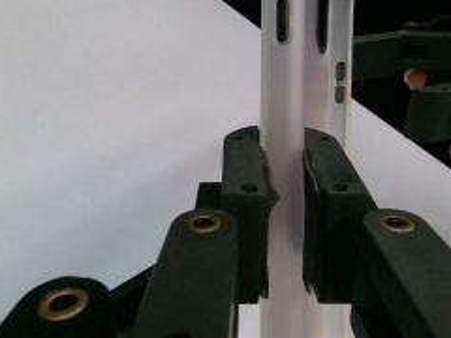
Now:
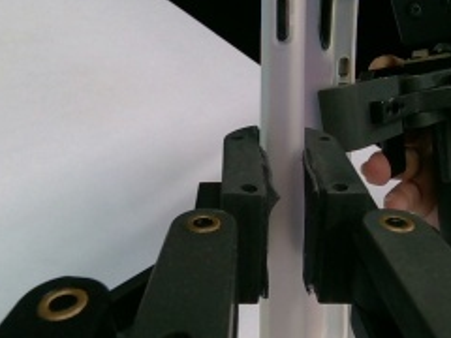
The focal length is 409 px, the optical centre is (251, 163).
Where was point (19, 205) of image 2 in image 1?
[105, 191]
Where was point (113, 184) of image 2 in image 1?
[181, 175]
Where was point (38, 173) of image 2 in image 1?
[118, 163]
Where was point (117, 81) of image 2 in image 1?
[177, 78]
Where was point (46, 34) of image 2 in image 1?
[113, 33]
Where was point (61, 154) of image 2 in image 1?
[135, 146]
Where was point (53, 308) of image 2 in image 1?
on the gripper
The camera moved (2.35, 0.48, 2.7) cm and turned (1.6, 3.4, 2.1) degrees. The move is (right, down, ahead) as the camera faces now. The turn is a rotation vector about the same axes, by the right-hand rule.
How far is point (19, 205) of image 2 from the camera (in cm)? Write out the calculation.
Match in image 1: (105, 191)
Lens distortion: small
Corrected for the turn = (105, 191) rotated by (-1.6, -3.4, -2.1) degrees = (78, 209)
Disparity in x = 78 - 19 = 59 px
Pixels from centre = 78 - 251 = -173 px
Depth = (focal length * move right - pixels from centre * move ahead) / disparity = (409 * 2.35 - (-173) * 2.7) / 59 = (961.15 - (-467.1)) / 59 = 1428.25 / 59 = 24.2 cm
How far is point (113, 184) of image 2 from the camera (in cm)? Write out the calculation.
Match in image 1: (181, 175)
Lens distortion: small
Corrected for the turn = (181, 175) rotated by (-1.6, -3.4, -2.1) degrees = (156, 190)
Disparity in x = 156 - 113 = 43 px
Pixels from centre = 156 - 251 = -95 px
Depth = (focal length * move right - pixels from centre * move ahead) / disparity = (409 * 2.35 - (-95) * 2.7) / 43 = (961.15 - (-256.5)) / 43 = 1217.65 / 43 = 28.3 cm
